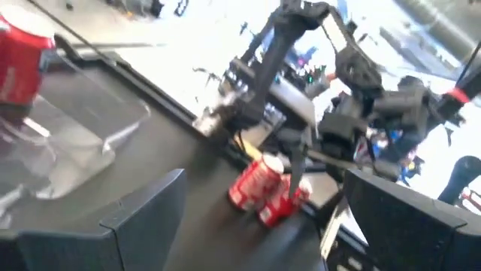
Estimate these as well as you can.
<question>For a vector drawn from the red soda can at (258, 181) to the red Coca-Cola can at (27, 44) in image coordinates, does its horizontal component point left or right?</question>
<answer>Left.</answer>
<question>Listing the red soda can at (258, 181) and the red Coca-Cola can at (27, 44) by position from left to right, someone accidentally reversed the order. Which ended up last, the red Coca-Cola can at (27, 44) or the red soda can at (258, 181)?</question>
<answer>The red Coca-Cola can.</answer>
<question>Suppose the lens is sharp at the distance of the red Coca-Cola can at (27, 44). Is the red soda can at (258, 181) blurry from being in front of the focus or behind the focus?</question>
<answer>Behind the focus.</answer>
